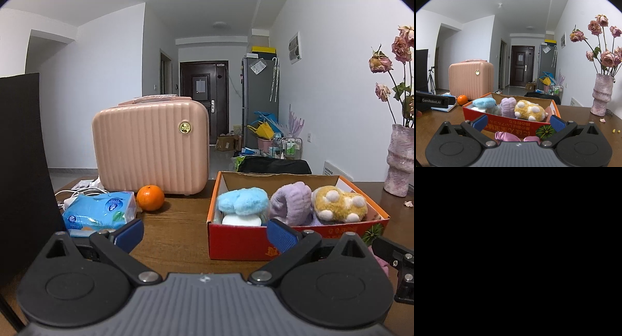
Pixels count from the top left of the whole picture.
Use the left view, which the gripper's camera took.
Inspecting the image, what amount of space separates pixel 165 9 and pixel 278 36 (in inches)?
73.38

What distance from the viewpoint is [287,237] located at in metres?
0.107

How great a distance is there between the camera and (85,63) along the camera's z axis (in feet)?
7.515

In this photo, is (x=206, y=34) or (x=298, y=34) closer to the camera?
(x=298, y=34)

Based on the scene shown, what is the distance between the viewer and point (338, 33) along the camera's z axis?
879mm

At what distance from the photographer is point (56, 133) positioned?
2.718 meters

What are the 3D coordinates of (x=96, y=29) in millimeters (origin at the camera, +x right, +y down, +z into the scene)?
(-1762, -2322, 2086)

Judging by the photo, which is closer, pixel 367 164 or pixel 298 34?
pixel 367 164

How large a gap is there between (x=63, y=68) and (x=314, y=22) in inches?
146.25

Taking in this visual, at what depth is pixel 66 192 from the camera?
0.503 metres

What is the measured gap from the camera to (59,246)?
0.240 feet

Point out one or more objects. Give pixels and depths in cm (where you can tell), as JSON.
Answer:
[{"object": "blue plush", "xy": [242, 201], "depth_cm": 28.8}, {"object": "black panel", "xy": [23, 168]}, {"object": "red cardboard box", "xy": [248, 239], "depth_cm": 25.7}, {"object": "pink hard case", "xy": [151, 146], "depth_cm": 44.6}, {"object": "purple plush", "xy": [291, 201], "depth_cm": 30.4}, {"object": "blue tissue pack", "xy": [101, 211], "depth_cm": 31.8}]

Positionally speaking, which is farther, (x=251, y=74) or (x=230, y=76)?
(x=230, y=76)

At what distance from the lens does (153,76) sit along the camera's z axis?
110.46 inches

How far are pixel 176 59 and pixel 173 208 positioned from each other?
178.98 inches

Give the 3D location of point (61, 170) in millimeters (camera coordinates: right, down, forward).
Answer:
(-2752, -49, 2965)

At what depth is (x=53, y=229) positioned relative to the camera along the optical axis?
0.283 m

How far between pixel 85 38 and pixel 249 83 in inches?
111.49
